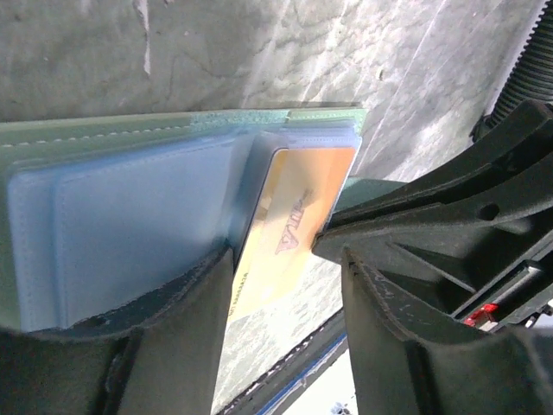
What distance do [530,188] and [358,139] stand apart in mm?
72

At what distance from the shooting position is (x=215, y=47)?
0.346ft

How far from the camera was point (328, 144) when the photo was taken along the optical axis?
0.483ft

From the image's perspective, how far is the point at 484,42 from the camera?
0.827 feet

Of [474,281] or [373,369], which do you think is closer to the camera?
[373,369]

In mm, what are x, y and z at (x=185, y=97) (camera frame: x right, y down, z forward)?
(-25, -31, 107)

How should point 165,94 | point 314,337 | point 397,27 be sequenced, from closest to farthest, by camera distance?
point 165,94
point 397,27
point 314,337

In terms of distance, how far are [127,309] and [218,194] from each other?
0.050 meters

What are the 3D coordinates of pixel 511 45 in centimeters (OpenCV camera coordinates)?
(20.0, -13.8, 30.2)

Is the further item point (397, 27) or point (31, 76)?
point (397, 27)

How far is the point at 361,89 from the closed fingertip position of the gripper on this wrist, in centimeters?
8.4

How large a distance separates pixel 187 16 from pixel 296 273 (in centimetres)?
13.2

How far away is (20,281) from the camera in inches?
3.50

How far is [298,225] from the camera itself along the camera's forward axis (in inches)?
6.55

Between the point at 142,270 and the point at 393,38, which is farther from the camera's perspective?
the point at 393,38

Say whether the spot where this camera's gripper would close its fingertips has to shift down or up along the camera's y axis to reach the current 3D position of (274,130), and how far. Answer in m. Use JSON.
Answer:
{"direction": "up", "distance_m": 0.046}

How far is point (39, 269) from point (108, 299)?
0.025m

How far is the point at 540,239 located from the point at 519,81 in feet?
0.769

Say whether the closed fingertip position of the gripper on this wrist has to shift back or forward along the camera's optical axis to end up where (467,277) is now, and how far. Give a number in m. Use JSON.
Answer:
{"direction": "forward", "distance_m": 0.023}

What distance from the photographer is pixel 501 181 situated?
16.0 cm

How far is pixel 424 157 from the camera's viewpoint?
0.291m

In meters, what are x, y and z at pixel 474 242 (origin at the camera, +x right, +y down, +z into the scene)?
(0.094, 0.017, 0.171)

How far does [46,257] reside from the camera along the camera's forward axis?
0.090m

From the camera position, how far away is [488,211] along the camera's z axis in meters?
0.151

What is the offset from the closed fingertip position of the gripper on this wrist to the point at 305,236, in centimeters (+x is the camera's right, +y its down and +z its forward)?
(1.0, -0.5, 2.8)

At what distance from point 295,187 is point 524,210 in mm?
91

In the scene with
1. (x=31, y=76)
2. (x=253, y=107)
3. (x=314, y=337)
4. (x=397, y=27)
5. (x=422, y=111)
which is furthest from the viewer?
(x=314, y=337)
